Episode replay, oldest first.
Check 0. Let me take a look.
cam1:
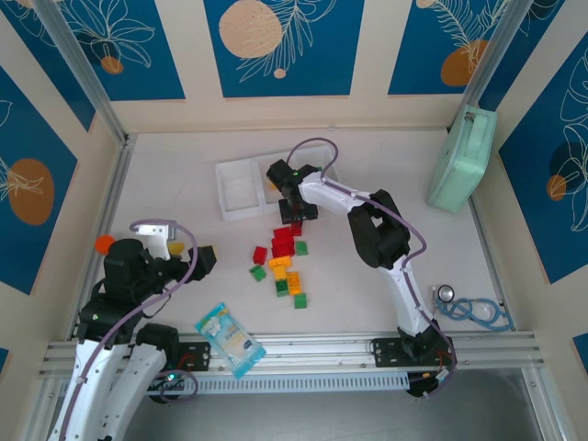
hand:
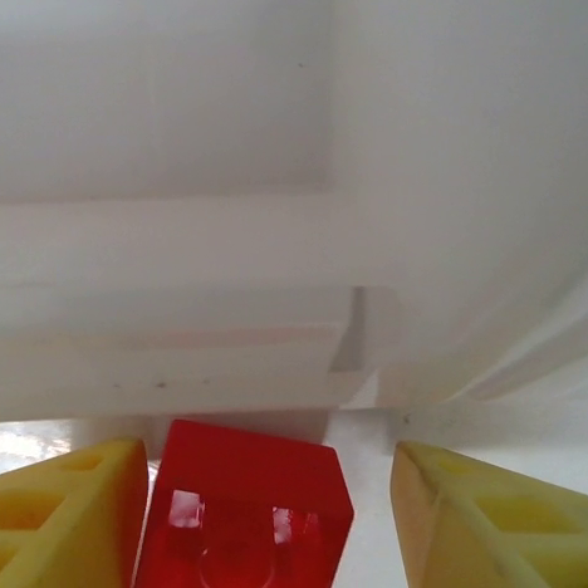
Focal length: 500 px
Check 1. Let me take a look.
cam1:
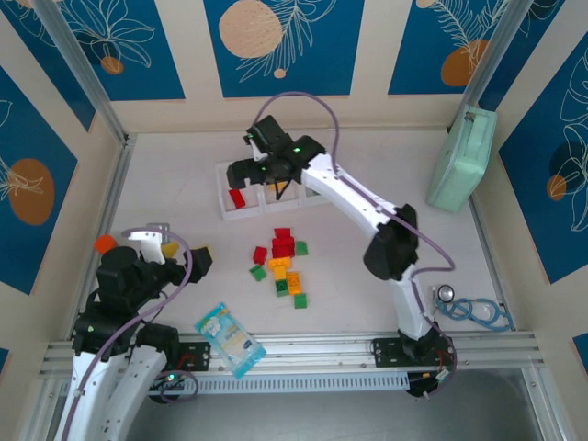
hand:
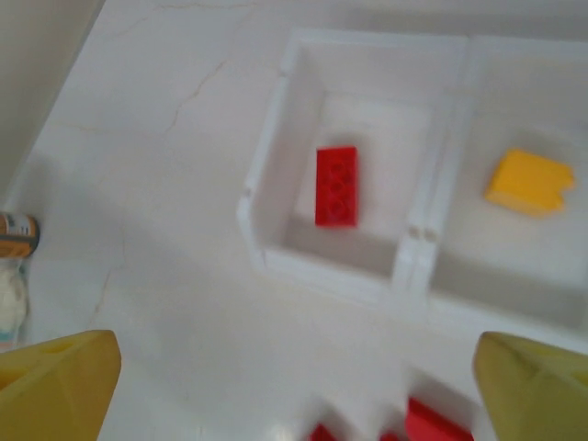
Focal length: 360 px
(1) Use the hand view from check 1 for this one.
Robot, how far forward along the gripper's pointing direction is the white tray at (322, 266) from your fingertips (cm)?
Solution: 14.8
